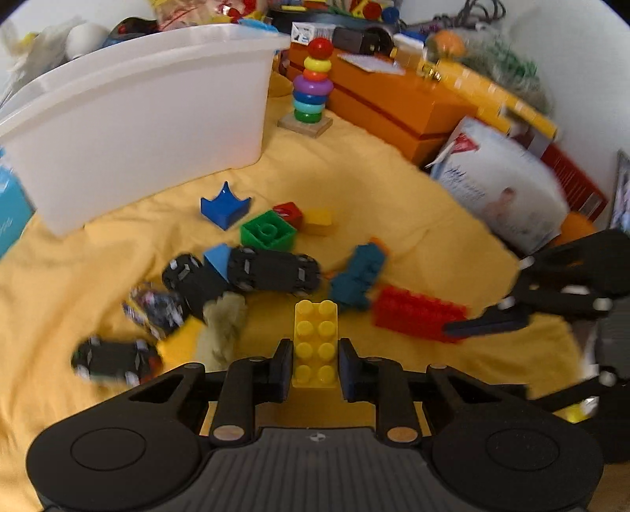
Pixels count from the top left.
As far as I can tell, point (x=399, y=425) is 0.064 m from the camera.
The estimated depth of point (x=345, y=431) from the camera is 0.061 m.
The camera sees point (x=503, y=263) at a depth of 0.256 m.
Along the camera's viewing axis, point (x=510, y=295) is 0.146 m out.
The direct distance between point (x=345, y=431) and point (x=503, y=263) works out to 0.274 m.
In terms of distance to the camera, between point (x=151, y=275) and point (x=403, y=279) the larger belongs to point (x=403, y=279).
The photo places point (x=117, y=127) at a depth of 0.169 m.
